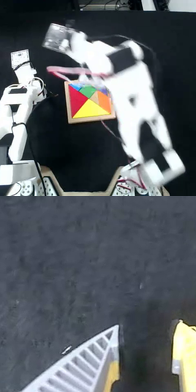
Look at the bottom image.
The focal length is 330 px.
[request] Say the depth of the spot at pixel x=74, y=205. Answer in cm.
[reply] 14.3 centimetres.
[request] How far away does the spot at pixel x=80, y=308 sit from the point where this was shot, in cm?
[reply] 14.3 centimetres.
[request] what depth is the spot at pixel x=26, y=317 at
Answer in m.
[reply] 0.144 metres.
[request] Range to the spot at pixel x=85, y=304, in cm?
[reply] 14.3 centimetres.
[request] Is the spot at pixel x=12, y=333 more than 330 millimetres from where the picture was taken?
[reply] No.
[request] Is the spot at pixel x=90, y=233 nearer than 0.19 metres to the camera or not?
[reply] Yes.
